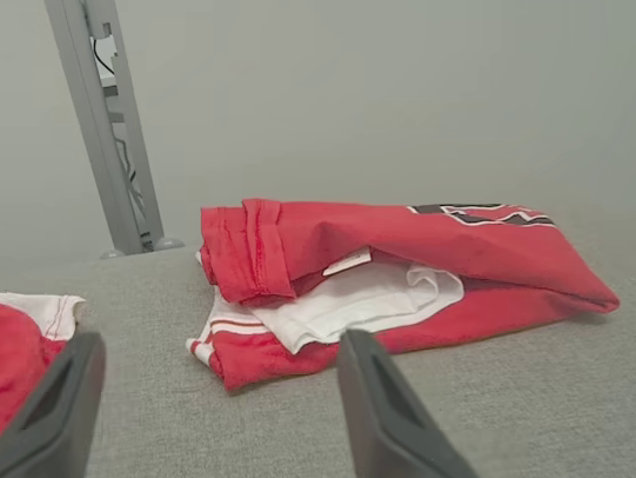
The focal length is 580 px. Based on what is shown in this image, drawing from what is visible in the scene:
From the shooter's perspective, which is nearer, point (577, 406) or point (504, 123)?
point (577, 406)

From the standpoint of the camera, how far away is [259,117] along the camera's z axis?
697mm

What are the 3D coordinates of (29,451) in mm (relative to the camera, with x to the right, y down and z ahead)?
(-38, 28, 69)

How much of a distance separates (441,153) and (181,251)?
43.1cm

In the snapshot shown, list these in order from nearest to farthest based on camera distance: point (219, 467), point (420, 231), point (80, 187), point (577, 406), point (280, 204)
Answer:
point (219, 467)
point (577, 406)
point (420, 231)
point (280, 204)
point (80, 187)

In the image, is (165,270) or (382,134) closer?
(165,270)

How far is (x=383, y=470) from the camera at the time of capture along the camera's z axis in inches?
3.21

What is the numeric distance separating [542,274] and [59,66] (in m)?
0.542

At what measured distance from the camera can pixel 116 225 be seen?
2.332ft

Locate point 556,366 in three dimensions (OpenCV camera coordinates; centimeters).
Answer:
(10.7, 5.9, 28.3)

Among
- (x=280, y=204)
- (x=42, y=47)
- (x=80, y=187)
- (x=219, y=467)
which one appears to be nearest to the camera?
(x=219, y=467)

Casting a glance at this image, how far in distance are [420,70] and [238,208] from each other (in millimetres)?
399

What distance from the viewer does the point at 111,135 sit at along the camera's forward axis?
2.182 ft

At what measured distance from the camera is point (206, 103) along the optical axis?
2.223ft

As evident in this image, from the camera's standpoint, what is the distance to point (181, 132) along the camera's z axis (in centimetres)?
68.6

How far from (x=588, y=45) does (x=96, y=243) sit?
0.625m

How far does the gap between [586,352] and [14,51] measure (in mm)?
602

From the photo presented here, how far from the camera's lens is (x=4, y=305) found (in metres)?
0.278

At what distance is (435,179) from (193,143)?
0.309 meters

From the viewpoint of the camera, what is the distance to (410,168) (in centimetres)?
76.5

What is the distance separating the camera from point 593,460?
0.232m

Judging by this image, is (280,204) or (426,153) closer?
(280,204)

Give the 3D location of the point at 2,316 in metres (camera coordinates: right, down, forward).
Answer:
(-0.159, 0.038, 0.269)
